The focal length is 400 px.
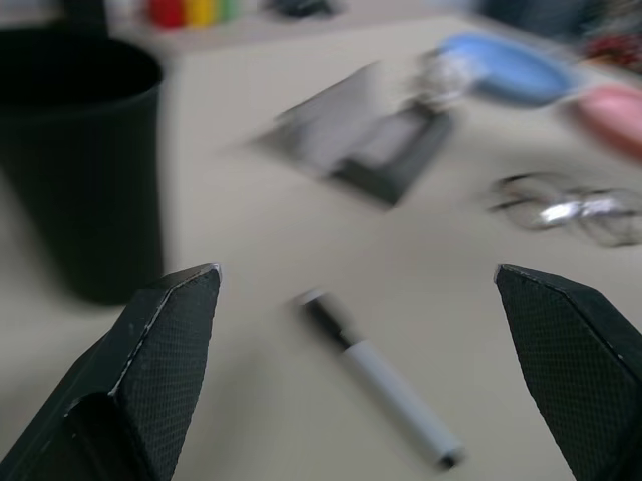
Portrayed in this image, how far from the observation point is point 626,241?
0.314 m

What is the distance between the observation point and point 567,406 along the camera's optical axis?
0.072 meters

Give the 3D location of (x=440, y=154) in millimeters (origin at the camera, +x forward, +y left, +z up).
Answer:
(369, -114, 84)

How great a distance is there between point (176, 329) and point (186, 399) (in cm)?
1.5

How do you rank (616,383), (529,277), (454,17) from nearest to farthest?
(616,383) < (529,277) < (454,17)

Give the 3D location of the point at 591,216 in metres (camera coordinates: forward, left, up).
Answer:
(0.330, -0.232, 0.023)

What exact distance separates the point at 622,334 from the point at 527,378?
0.091ft

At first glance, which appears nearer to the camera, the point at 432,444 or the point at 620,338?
the point at 620,338

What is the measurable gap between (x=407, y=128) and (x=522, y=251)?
0.174 meters

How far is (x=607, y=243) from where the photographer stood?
12.14 inches

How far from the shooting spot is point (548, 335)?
3.13 inches

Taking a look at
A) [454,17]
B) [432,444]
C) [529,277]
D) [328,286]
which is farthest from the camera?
[454,17]

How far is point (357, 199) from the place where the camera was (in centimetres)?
29.7

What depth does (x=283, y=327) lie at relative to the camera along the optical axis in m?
0.203

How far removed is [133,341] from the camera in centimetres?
6.2

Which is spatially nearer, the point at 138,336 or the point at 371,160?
the point at 138,336

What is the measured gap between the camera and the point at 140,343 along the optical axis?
0.062m

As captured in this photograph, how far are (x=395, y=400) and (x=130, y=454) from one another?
14.7 centimetres

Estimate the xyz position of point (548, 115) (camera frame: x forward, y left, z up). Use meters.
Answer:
(0.490, -0.289, 0.162)

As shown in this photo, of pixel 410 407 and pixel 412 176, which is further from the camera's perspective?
pixel 412 176

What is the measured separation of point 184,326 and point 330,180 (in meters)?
0.243

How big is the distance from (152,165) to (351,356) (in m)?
0.129

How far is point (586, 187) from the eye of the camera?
363mm
